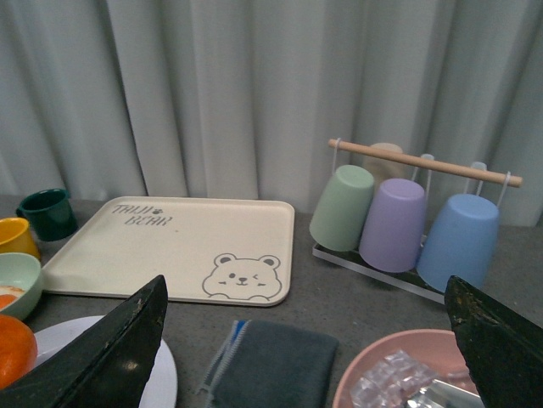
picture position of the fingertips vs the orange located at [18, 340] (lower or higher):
Higher
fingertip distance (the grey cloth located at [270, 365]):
30.6cm
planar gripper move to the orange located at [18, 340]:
Left by 26.5cm / down by 21.6cm
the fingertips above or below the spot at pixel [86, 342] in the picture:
Above
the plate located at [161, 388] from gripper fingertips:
32.0cm
